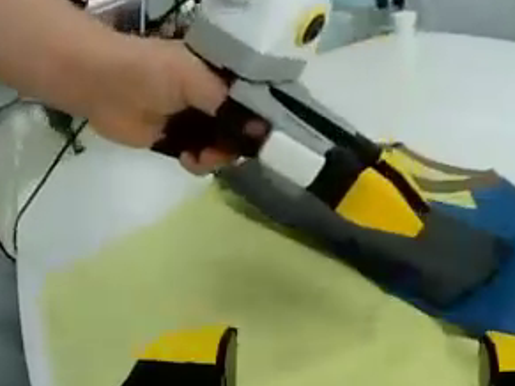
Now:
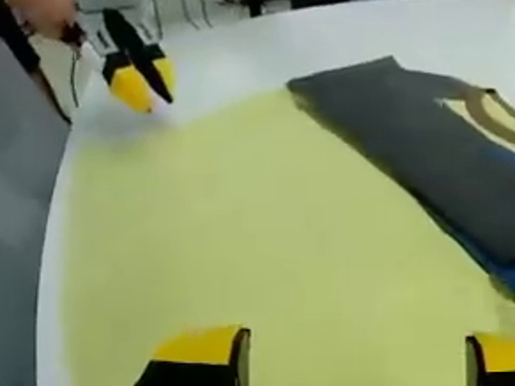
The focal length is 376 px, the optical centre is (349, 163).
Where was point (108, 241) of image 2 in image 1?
[90, 374]
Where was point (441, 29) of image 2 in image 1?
[335, 88]
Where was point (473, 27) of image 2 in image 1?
[365, 78]
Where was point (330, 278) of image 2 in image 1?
[300, 361]
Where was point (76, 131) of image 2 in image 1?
[21, 267]
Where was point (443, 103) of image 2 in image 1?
hidden
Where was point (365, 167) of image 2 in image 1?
[300, 250]
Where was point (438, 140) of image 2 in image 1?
hidden
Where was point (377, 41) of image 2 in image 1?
hidden
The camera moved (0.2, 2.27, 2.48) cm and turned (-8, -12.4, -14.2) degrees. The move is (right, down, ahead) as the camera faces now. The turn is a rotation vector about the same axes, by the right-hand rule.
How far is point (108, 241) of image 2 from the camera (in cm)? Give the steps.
Match in image 1: (90, 374)
Lens distortion: too large to triangulate
Depth ≈ 22.7 cm
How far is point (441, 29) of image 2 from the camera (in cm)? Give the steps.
Match in image 1: (335, 88)
Lens distortion: too large to triangulate
Depth ≈ 62.5 cm
